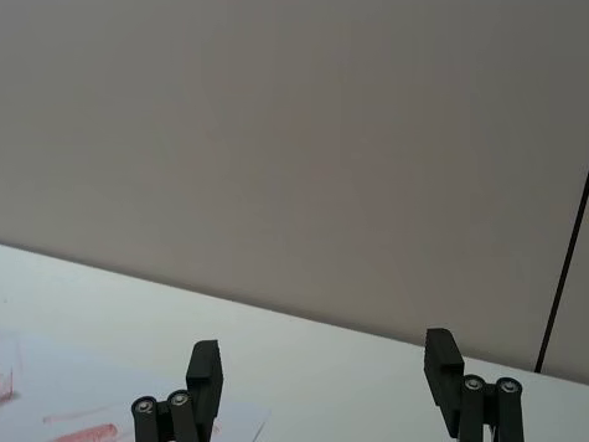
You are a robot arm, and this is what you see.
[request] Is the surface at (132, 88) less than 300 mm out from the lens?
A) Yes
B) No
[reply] B
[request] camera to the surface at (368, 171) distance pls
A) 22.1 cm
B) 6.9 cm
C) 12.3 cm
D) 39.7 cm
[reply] D
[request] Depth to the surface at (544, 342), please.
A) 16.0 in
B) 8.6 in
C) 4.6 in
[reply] A
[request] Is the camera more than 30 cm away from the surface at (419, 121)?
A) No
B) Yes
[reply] B
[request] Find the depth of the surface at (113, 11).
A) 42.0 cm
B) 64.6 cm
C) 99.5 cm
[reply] A
